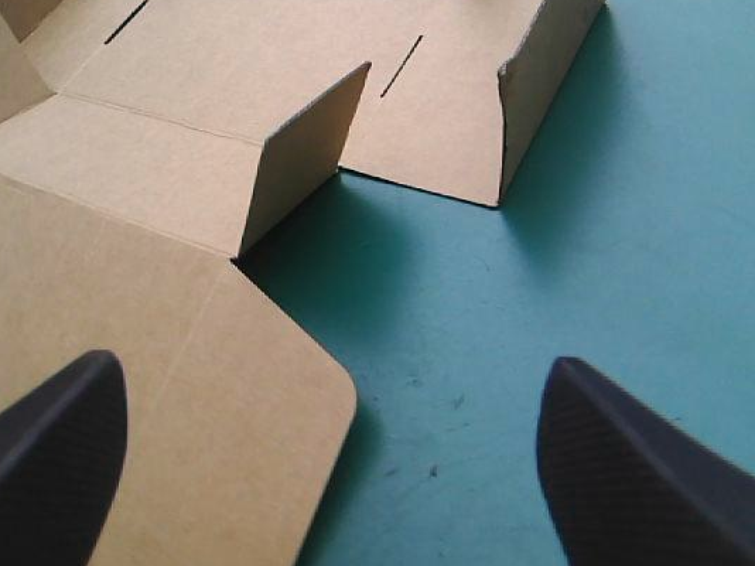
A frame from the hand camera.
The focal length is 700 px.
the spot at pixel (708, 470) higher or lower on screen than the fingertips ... lower
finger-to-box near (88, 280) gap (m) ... 0.32
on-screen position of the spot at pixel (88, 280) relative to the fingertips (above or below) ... above
